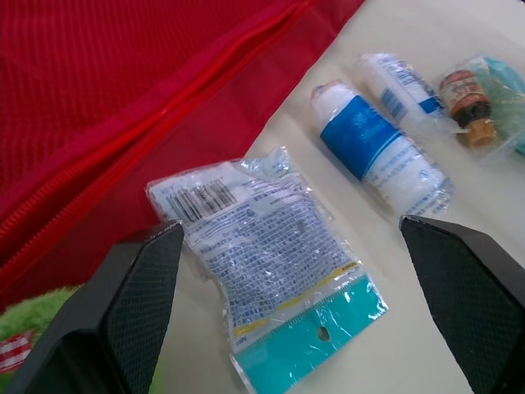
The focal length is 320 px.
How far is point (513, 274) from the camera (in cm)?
6.2
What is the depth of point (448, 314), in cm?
7.8
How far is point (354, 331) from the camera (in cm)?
13.1
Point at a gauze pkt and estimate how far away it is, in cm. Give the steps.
Position in the image: (271, 262)
Endpoints: (223, 163), (323, 361)
Apparent span = sqrt((323 - 223)^2 + (361 - 163)^2) = 222 px
Real span: about 9.1 cm
Distance from the camera = focal length * real span / apparent span = 320 * 9.1 / 222 = 13.1 cm
